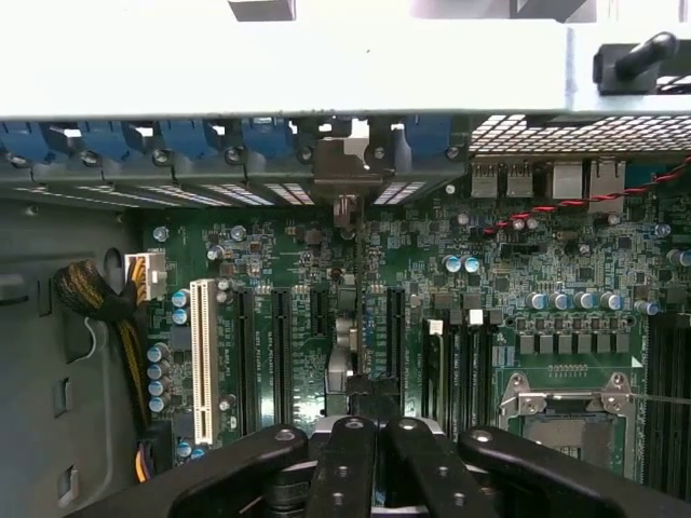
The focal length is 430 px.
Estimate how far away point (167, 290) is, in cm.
23.0
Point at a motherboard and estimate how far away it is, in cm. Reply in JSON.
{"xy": [514, 328], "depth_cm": 23.2}
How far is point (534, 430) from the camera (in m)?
0.233
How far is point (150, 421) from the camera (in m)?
0.233
